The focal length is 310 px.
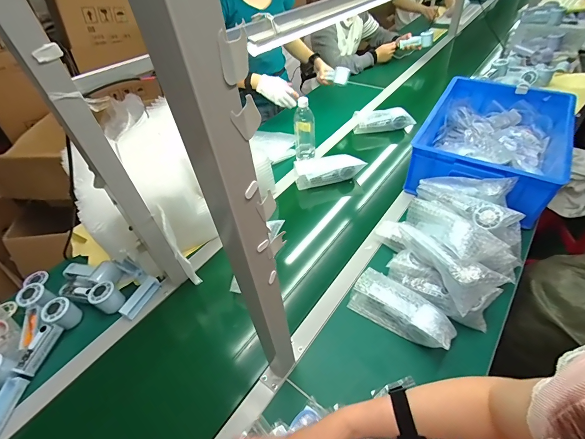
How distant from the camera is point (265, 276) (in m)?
0.377

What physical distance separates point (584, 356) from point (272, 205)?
291 millimetres

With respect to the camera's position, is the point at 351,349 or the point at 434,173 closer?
the point at 351,349

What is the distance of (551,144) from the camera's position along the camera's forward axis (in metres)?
0.908

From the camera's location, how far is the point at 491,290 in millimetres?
605

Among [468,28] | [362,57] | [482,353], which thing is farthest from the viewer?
[468,28]

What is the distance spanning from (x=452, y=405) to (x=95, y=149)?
2.012 ft

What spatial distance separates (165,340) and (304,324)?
453 mm

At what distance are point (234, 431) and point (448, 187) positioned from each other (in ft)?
2.248

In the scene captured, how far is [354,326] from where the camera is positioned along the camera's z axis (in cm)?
67.9

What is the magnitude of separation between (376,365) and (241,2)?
115.2cm

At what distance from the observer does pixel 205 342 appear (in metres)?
1.005

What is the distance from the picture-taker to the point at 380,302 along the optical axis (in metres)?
0.642

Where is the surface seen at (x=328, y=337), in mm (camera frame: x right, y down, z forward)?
(80, 263, 690)

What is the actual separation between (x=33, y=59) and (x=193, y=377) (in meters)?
0.986

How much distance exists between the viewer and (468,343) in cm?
62.1

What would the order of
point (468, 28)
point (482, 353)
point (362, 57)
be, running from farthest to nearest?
point (468, 28), point (362, 57), point (482, 353)

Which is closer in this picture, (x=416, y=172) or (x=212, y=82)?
(x=212, y=82)

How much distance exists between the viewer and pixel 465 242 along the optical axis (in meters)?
0.580

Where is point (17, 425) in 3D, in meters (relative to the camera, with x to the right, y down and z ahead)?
(-0.519, 0.390, 0.587)

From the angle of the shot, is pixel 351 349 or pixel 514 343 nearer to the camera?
pixel 351 349

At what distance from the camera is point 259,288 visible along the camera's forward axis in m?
0.376

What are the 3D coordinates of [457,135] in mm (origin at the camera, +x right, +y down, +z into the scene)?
(539, -274, 1014)
